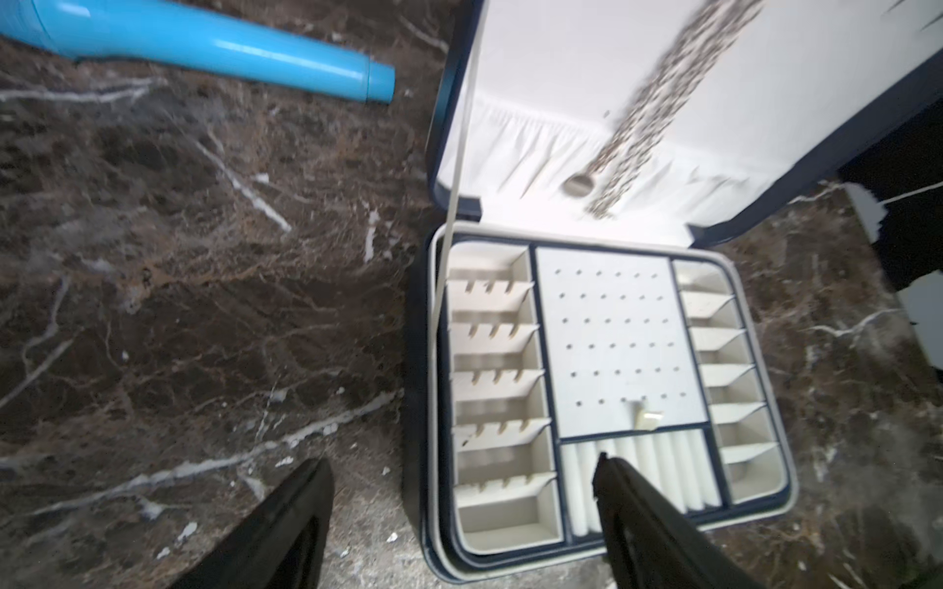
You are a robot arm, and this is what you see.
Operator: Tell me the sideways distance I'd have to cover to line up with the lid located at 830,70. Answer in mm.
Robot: Right by 197 millimetres
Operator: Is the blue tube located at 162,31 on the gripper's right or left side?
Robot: Left
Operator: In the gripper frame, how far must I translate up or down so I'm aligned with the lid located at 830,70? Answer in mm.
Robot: Up by 105 millimetres
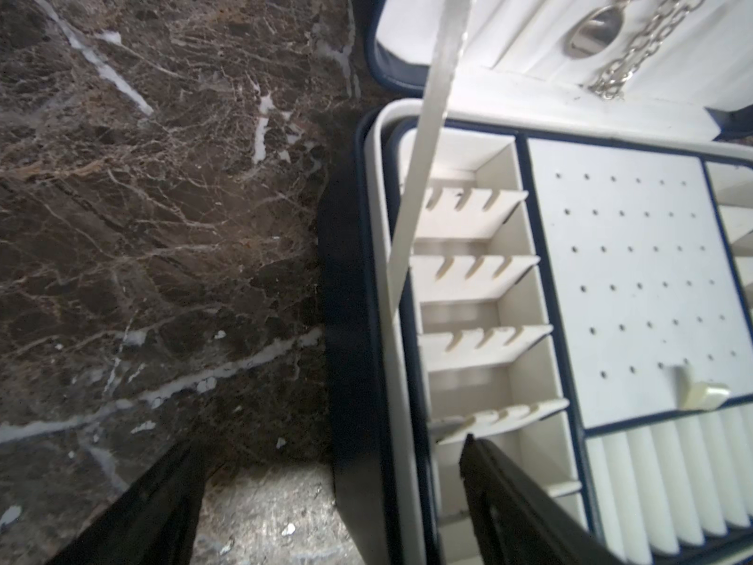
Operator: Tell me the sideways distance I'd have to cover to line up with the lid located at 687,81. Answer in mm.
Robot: Right by 167 millimetres
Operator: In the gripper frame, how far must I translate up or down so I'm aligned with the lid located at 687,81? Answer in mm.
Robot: Up by 97 millimetres
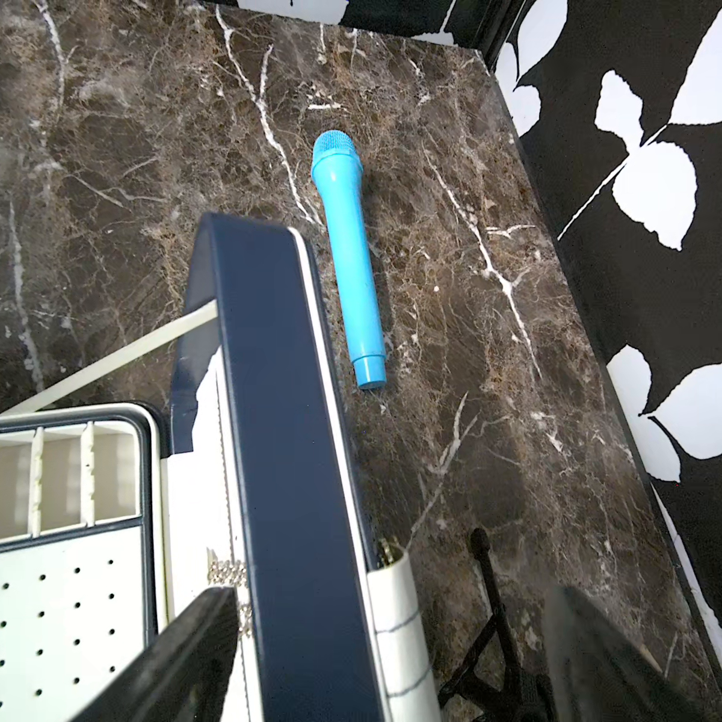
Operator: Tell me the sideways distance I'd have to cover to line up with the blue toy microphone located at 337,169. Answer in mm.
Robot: Left by 48 millimetres
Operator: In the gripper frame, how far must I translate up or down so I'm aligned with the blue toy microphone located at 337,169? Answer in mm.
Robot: Up by 77 millimetres
